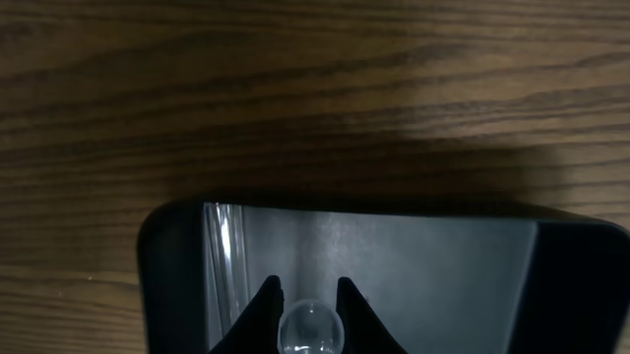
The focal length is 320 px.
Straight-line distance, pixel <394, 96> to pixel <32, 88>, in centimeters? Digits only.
16.5
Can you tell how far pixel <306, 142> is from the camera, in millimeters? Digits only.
147
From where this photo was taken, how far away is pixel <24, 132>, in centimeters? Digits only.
15.0
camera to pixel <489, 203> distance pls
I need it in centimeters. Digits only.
15.4
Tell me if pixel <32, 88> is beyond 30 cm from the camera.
no
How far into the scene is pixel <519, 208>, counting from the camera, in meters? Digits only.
0.151
